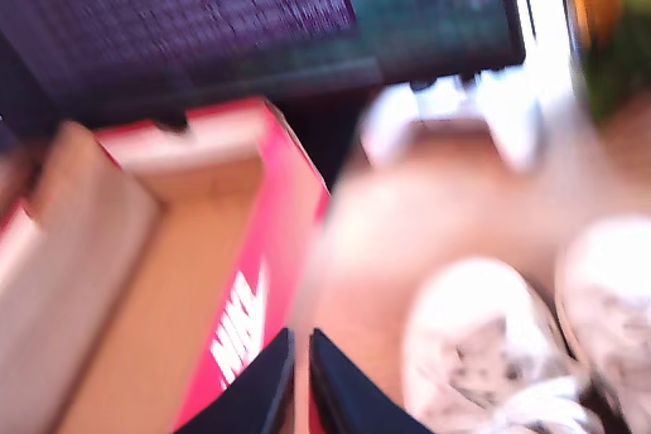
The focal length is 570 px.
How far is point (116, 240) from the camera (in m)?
0.579
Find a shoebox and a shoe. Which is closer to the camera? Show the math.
Shoebox: pixel (130, 285), depth ≈ 57.9 cm
Shoe: pixel (492, 380), depth ≈ 31.3 cm
Depths: 31.3 < 57.9
Closer to the camera: shoe
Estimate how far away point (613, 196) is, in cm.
41.5
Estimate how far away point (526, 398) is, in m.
0.255
